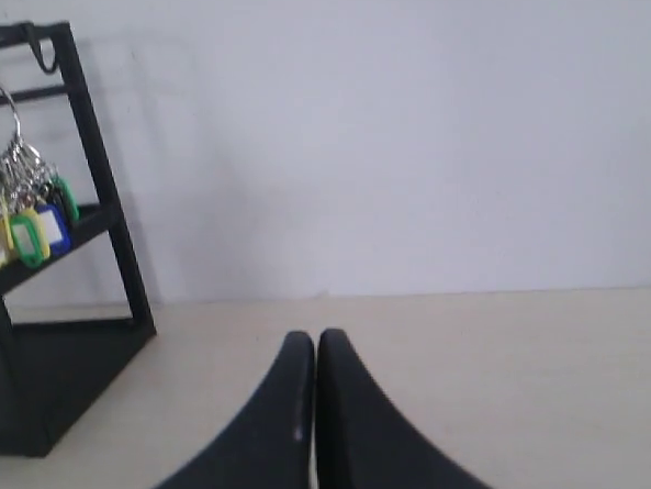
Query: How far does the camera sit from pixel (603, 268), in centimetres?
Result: about 62.7 cm
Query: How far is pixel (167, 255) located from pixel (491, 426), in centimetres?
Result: about 49.8 cm
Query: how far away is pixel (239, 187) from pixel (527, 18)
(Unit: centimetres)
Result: about 38.7 cm
